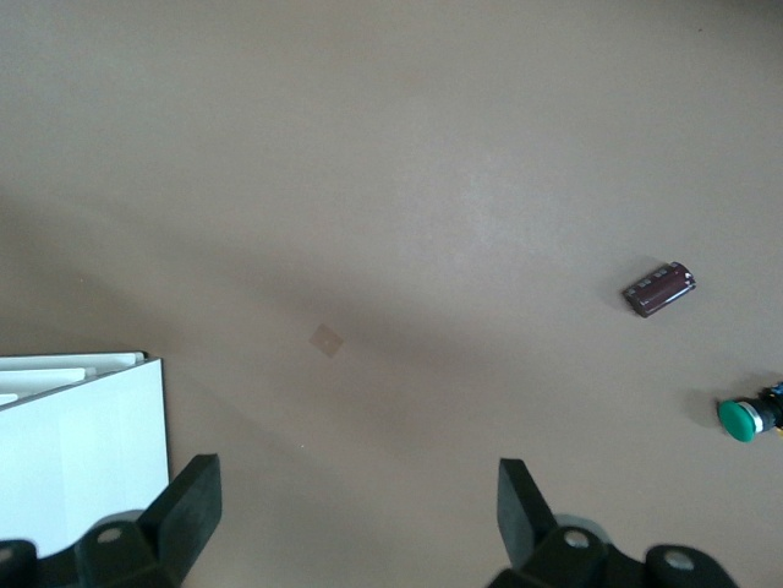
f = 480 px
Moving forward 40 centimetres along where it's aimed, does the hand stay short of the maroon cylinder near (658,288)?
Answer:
No.
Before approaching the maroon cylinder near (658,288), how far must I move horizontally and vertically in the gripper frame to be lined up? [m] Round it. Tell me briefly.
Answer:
You'd move 0.25 metres to the right and 0.04 metres up.
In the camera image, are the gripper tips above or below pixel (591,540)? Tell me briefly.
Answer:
In the camera image, the gripper tips are above pixel (591,540).
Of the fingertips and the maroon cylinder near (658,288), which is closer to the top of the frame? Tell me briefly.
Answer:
The maroon cylinder near (658,288) is nearer the top of the frame than the fingertips.
